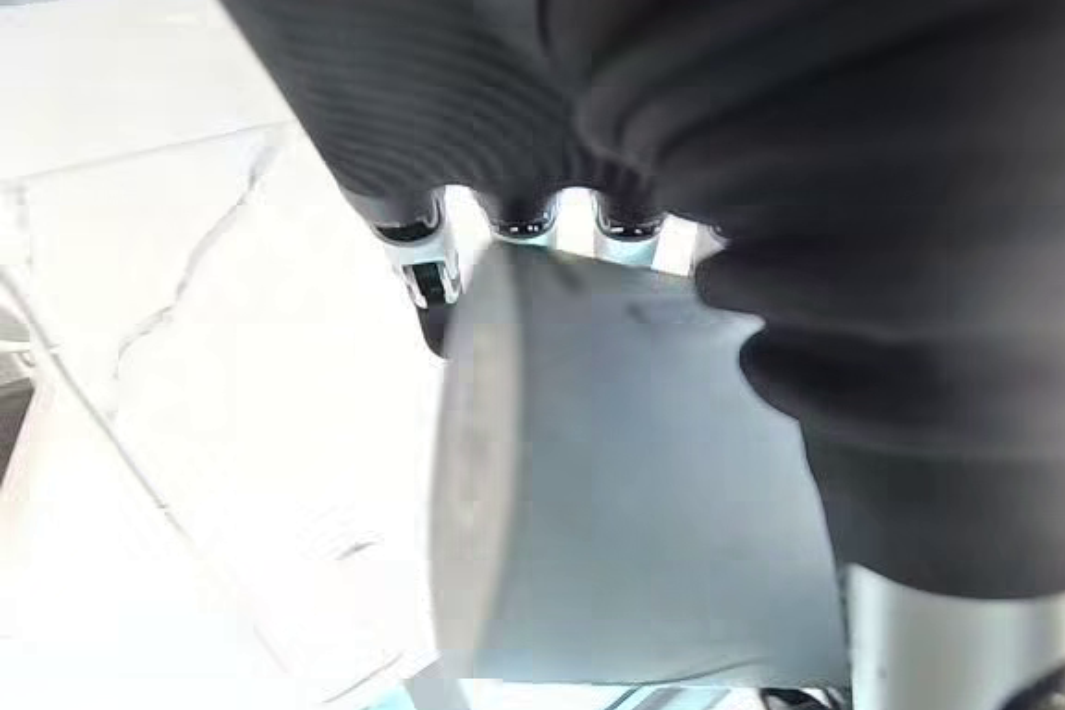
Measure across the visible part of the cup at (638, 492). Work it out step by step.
True size ≈ 7.5 cm
Edge pixels: (638, 267), (638, 685)
Size in pixels = 685 − 267 = 418 px
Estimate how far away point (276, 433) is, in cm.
70.3
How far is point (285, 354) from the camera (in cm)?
67.5
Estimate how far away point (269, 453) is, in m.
0.70
